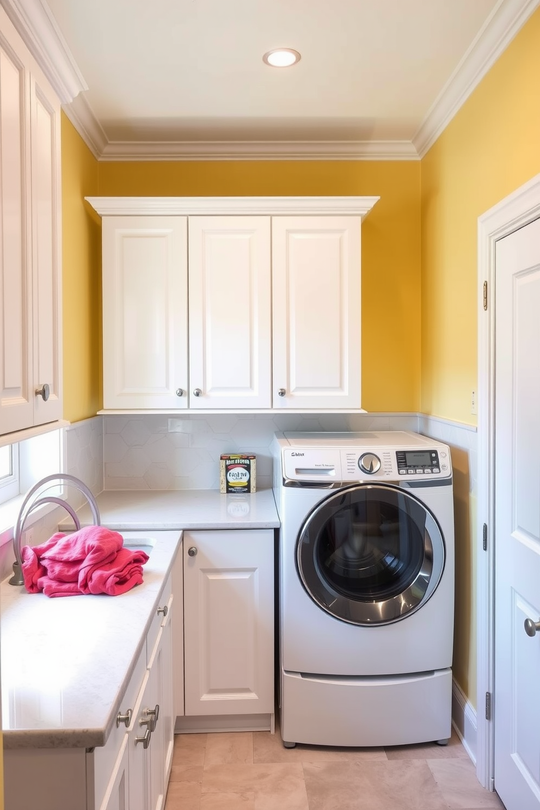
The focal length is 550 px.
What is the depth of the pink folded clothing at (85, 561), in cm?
159.7
